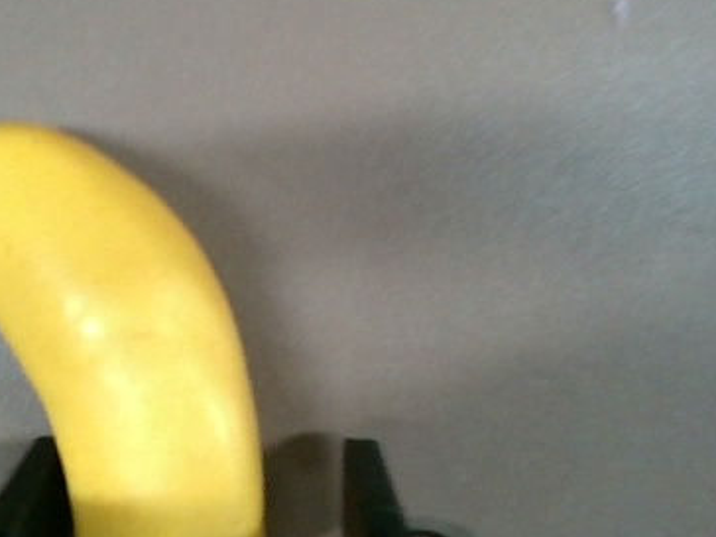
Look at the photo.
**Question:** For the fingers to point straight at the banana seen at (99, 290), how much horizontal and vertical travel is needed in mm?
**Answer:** 15 to the left, 53 up

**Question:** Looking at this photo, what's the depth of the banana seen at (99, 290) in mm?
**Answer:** 127

